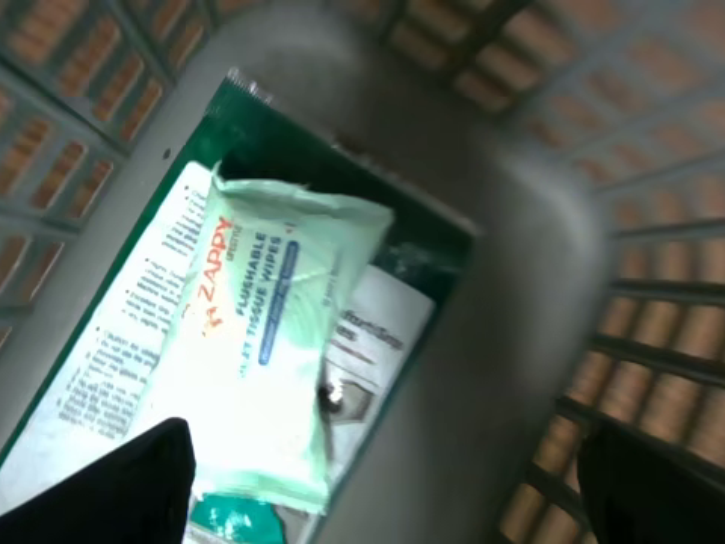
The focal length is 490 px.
**Question:** Assess if the spot at pixel [180, 449] is at a larger distance from the camera than the spot at pixel [472, 432]. Write 1 for yes and 0 for no.
**Answer:** 0

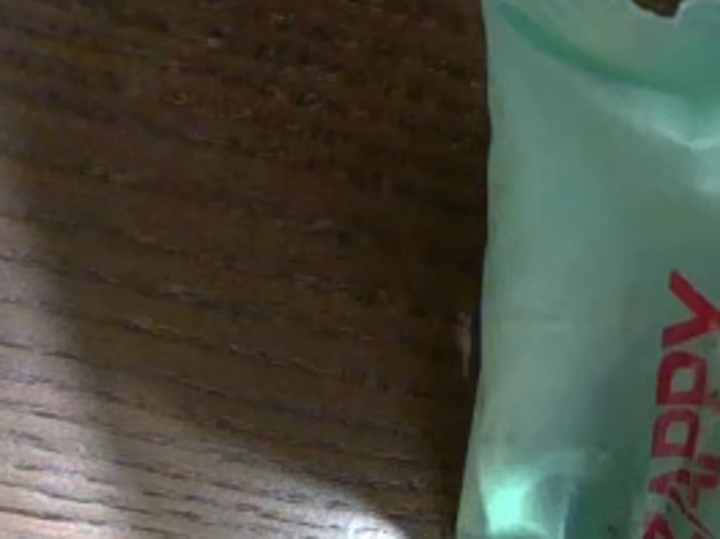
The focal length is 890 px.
**Question:** Assess if the spot at pixel [672, 102] is at a larger distance from the camera than the spot at pixel [217, 496]. Write 1 for yes and 0 for no.
**Answer:** 0

